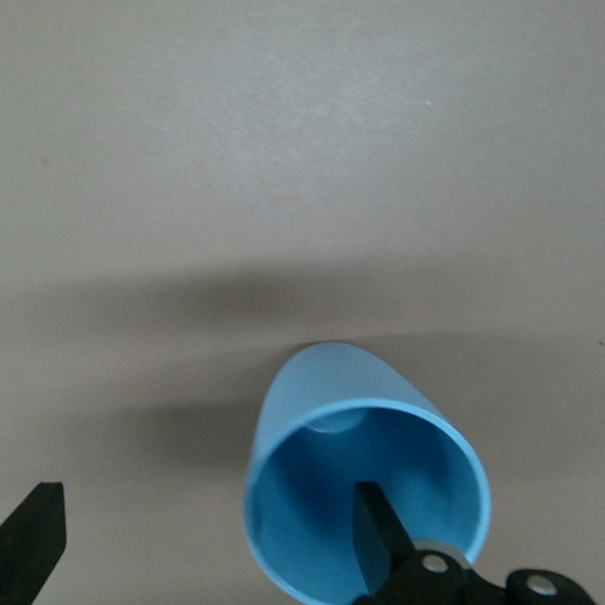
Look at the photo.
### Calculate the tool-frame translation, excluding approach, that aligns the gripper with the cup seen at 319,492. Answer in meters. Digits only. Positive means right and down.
[0.045, 0.023]

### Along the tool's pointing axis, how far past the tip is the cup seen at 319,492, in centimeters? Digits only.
4.9

